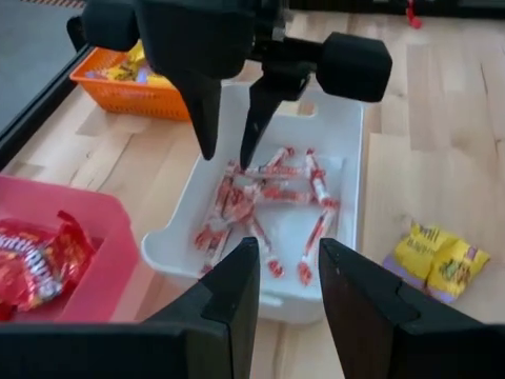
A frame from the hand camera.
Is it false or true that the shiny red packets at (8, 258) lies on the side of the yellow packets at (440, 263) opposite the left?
False
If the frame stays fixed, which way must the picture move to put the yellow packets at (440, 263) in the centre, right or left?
Left
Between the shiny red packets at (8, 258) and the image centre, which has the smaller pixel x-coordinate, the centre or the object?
The object
